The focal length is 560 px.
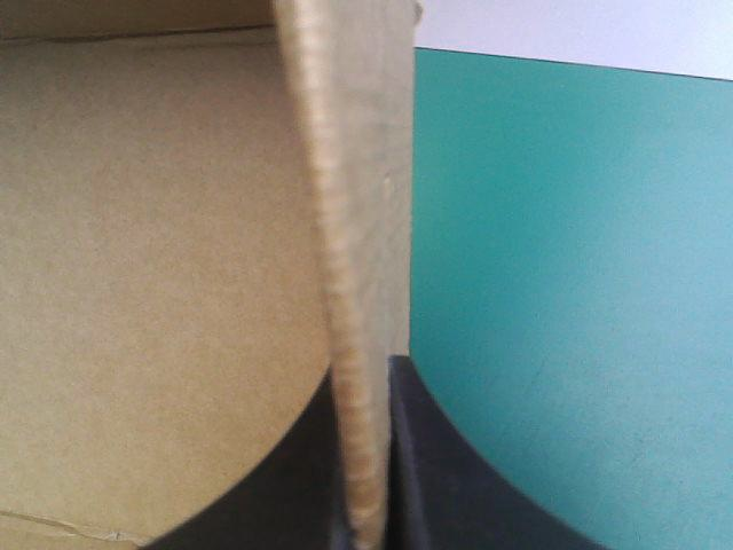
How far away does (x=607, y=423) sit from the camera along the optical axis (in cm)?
39.6

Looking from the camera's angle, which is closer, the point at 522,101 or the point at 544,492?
the point at 544,492

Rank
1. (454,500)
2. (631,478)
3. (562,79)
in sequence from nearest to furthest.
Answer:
(454,500), (631,478), (562,79)

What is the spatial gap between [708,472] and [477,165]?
0.989 ft

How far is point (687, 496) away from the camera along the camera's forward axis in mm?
360

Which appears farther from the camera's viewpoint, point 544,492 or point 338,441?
point 544,492

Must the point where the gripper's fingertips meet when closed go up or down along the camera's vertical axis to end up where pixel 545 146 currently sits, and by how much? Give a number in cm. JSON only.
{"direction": "up", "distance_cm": 12.5}

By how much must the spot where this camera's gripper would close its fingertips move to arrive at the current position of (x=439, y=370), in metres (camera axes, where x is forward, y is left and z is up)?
(0.335, -0.058, -0.067)

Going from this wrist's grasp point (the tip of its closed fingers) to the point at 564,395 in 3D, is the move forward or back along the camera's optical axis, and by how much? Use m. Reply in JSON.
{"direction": "forward", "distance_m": 0.292}

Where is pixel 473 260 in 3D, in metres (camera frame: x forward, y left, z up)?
(0.491, -0.094, -0.011)

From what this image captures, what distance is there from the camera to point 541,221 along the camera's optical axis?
1.584ft

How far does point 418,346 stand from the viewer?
0.473 meters

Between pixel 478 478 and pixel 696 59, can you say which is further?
pixel 696 59

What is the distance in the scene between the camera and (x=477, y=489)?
0.072 meters

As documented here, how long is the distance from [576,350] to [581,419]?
51 mm

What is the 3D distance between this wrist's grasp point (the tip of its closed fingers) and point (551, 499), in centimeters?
32.4

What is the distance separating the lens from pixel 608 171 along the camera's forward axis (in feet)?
1.576

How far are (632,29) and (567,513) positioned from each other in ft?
1.398

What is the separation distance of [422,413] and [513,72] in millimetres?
533

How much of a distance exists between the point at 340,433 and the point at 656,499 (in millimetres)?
363

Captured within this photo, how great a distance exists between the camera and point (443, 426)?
90 millimetres

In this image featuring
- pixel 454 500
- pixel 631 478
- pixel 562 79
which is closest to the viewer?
pixel 454 500

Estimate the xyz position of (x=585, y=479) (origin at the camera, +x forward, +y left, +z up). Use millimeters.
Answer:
(385, -149, -156)

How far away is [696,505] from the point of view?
14.02 inches

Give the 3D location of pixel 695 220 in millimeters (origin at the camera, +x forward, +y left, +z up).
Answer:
(436, -252, 21)

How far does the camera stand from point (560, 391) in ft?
1.368

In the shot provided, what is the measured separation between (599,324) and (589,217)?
9.3cm
